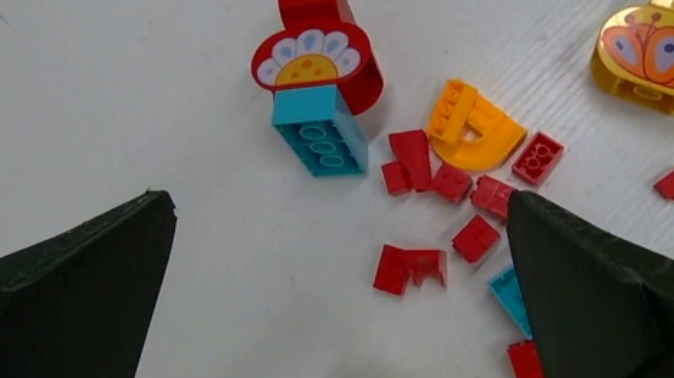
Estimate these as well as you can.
Horizontally in the image, the teal brick at x=314, y=120 is, relative to the yellow curved lego at x=664, y=55, to the left.
The way the teal brick at x=314, y=120 must go, vertically in the frame, to land at the yellow curved lego at x=664, y=55 is up.
